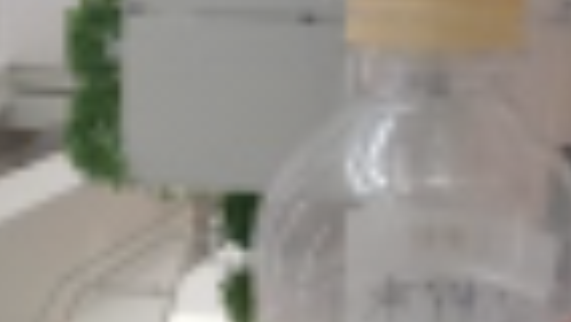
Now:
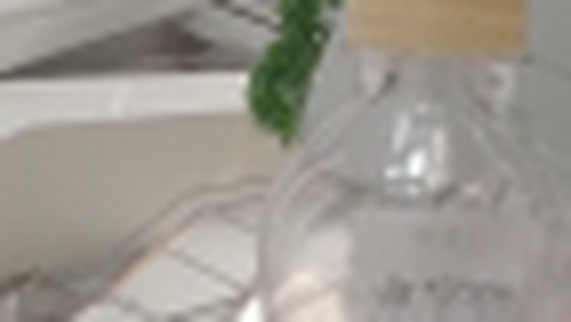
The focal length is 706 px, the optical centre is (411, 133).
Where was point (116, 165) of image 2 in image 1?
out of view
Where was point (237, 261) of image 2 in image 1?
out of view
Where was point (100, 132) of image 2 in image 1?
out of view
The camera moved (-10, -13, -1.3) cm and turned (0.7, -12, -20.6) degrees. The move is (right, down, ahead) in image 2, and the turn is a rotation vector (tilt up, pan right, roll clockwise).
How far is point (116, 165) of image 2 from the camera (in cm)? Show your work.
Match in image 1: out of view, so can't triangulate
Depth ≈ 596.7 cm
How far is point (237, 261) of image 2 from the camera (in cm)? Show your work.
Match in image 1: out of view, so can't triangulate
Depth ≈ 573.5 cm
